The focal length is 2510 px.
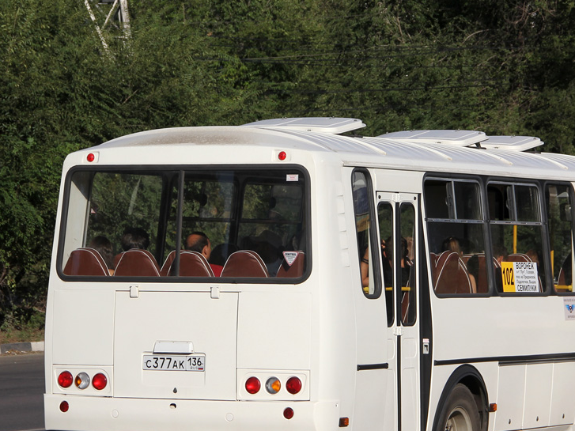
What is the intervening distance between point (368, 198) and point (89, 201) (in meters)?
1.96

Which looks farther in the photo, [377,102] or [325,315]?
[377,102]

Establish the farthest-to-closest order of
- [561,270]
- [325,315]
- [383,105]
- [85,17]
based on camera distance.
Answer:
[383,105] → [85,17] → [561,270] → [325,315]

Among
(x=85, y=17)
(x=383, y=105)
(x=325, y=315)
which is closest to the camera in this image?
(x=325, y=315)

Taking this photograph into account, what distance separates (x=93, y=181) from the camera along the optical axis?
675 inches

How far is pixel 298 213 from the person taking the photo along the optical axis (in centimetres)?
1581

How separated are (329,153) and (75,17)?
32.1 meters

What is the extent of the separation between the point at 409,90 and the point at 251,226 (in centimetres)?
5476

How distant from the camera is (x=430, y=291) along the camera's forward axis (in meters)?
17.3

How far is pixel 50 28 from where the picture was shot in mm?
47167

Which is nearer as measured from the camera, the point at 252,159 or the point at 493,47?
the point at 252,159

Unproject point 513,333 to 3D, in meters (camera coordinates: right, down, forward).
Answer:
(1.70, 0.89, 18.84)

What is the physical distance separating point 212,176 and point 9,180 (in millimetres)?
26529

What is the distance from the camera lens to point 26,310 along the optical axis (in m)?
47.0

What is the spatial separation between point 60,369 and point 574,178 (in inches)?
245

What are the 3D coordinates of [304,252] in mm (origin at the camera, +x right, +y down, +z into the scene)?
(103, 231, 15610)

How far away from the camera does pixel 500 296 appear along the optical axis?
1880cm

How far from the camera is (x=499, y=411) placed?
60.6 feet

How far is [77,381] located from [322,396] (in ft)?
6.46

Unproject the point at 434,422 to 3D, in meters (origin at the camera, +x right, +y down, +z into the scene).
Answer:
(1.00, 1.41, 17.08)

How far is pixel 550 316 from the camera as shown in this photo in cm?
1974

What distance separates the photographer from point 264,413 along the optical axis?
15.2 m

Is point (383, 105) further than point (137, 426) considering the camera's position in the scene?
Yes
